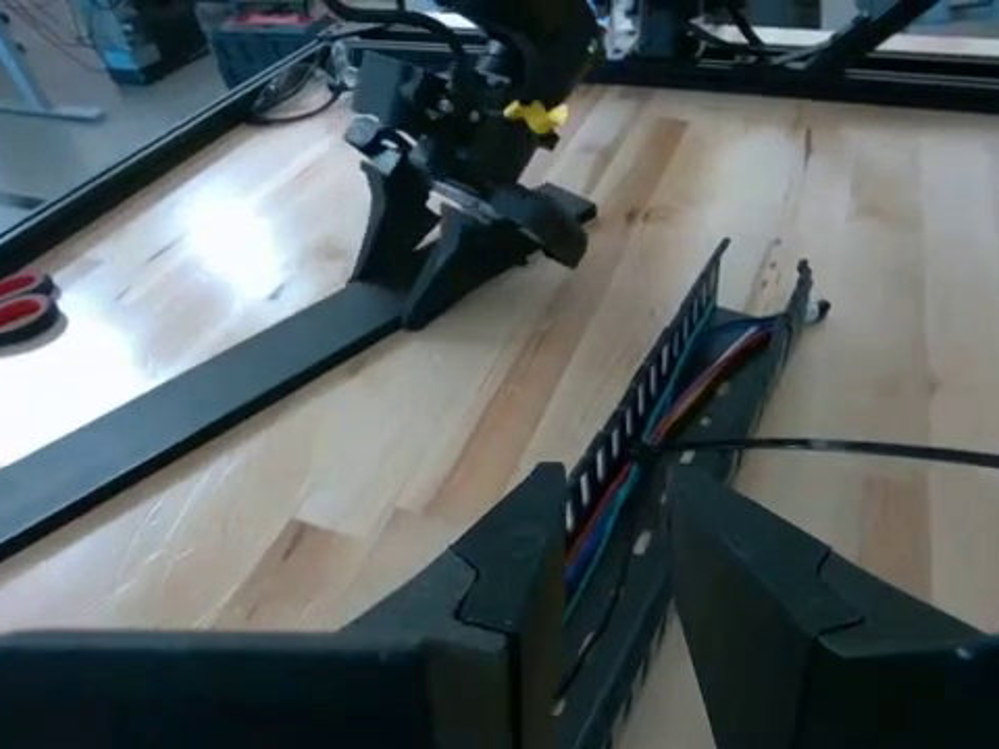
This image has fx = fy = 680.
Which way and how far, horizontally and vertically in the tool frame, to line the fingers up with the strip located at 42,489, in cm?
Shift 25.5 cm to the left and 10.3 cm down.
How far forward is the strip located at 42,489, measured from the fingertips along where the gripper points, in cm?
About 18.7 cm along the axis.
